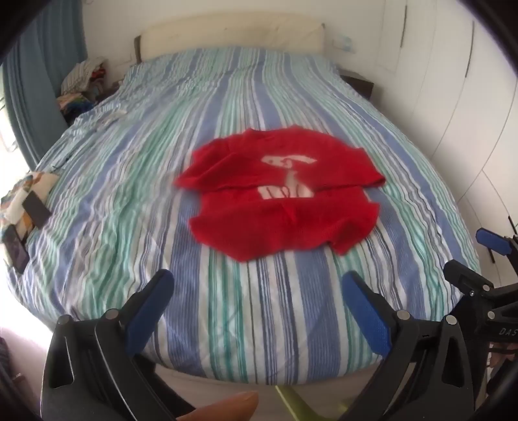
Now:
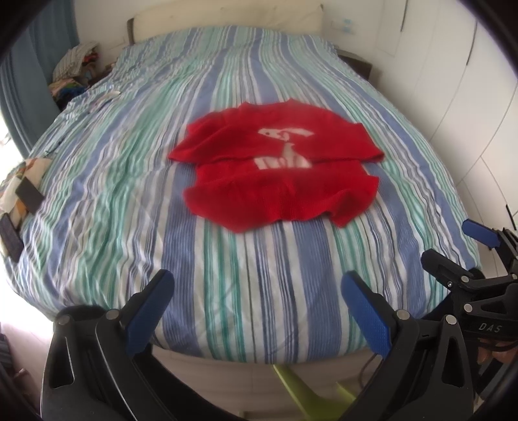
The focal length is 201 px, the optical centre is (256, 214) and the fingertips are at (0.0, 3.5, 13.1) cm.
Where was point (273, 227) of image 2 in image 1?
[275, 256]
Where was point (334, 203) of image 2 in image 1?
[334, 232]
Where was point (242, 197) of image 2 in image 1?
[245, 226]
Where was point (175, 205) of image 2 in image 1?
[180, 233]
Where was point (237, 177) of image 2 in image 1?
[241, 207]
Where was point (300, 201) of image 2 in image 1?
[302, 230]
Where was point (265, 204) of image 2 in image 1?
[268, 234]
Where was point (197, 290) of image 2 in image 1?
[202, 315]
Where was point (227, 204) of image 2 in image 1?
[231, 233]
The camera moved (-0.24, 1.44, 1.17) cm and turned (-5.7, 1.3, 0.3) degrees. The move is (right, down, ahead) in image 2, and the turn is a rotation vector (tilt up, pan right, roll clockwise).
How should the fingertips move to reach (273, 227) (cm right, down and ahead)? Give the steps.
Match in image 1: (275, 256)
Lens distortion: small
Without the rotation = (275, 256) rotated by (5.7, -1.3, -0.3) degrees = (270, 235)
Disparity in y = 235 - 227 = 8 px, too small to triangulate
Estimated depth ≈ 30.2 cm
Right of the camera = (x - centre x) × depth / focal length = (273 - 256) × 30.2 / 201 = 2.6 cm
Down from the camera = (y - centre y) × depth / focal length = (227 - 214) × 30.2 / 201 = 2.0 cm
From the fingertips = (right, down, depth) - fingertips = (2.6, 2.0, 30.2) - (0.0, 3.5, 13.1) = (2.6, -1.5, 17.1) cm
Between the fingers? no
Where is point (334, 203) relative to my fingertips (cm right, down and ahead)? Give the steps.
Match in image 1: (334, 232)
Lens distortion: small
Without the rotation = (334, 232) rotated by (5.7, -1.3, -0.3) degrees = (329, 211)
Disparity in y = 211 - 203 = 8 px, too small to triangulate
Estimated depth ≈ 30.0 cm
Right of the camera ≈ 12.3 cm
Down from the camera ≈ -1.7 cm
From the fingertips = (right, down, depth) - fingertips = (12.3, -1.7, 30.0) - (0.0, 3.5, 13.1) = (12.3, -5.2, 16.9) cm
Between the fingers? no
